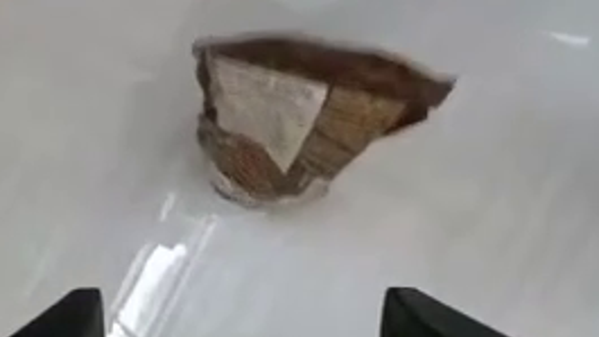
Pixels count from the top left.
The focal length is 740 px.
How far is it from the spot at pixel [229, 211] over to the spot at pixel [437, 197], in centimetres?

~9.2 cm

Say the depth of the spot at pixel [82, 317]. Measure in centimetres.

~8.8 cm

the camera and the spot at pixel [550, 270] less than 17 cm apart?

no

